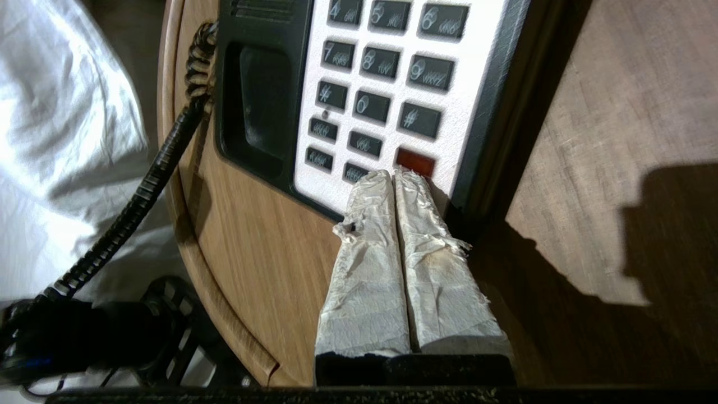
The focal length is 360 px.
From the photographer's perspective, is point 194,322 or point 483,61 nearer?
point 483,61

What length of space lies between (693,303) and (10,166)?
59.4 centimetres

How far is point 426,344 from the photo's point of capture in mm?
73

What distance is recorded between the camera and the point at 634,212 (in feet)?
0.370

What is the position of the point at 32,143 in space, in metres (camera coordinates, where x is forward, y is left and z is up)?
(0.407, 0.376, 0.071)

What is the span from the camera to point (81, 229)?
488 millimetres

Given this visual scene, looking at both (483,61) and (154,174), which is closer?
(483,61)

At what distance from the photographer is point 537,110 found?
0.128m

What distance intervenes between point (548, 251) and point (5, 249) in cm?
84.5

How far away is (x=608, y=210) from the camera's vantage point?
116mm

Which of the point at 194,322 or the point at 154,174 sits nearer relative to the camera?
the point at 154,174

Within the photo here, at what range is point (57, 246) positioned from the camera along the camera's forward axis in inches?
20.85

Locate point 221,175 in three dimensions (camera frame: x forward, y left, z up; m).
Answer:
(0.255, 0.098, 0.021)

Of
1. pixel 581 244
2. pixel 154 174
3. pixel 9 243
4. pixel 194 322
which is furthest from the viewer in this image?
pixel 9 243

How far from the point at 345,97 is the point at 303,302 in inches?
4.95

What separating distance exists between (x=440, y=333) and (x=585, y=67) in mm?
102

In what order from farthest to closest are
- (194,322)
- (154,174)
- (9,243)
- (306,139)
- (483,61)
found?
(9,243) > (194,322) > (154,174) > (306,139) > (483,61)

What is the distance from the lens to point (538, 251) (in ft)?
0.430

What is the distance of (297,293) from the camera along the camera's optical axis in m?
0.214

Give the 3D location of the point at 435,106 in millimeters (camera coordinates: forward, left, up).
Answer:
(113, -23, 31)

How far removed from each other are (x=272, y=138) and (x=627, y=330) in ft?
0.534

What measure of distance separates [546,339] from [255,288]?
6.89 inches

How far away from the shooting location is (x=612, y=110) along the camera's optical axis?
0.114 metres
